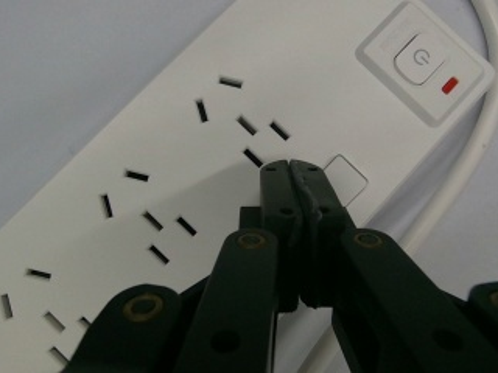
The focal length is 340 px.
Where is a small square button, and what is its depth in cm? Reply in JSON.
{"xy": [344, 177], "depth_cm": 11.1}
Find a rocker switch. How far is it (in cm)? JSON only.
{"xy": [422, 58], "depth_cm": 11.4}
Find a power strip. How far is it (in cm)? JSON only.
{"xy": [129, 148], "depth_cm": 11.0}
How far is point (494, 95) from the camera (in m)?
0.136
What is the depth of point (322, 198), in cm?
8.2
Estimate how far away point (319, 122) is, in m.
0.113
